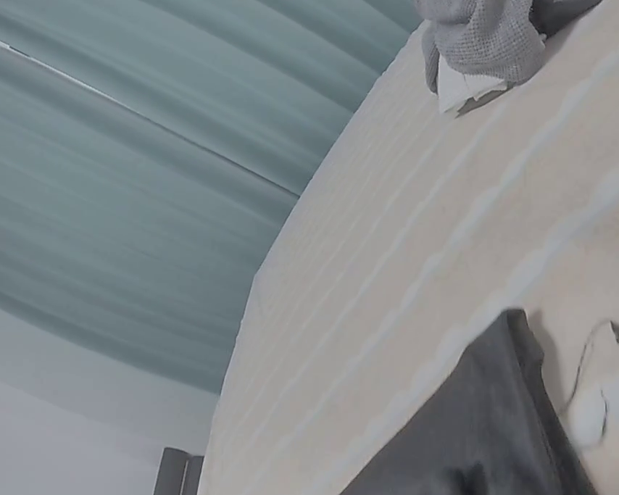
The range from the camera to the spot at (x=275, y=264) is 116 centimeters.
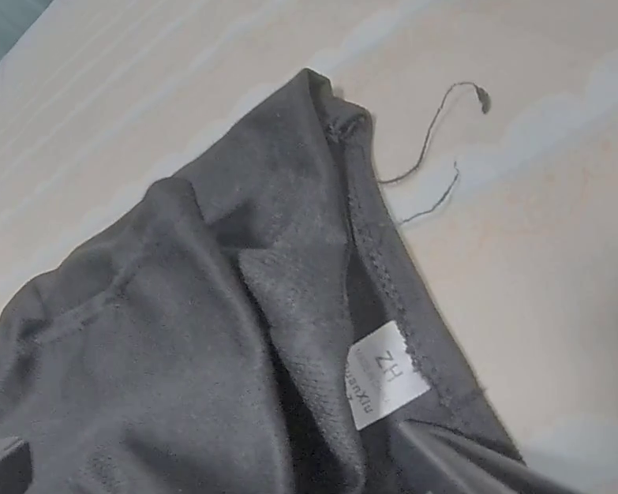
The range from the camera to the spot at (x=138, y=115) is 23 centimeters.
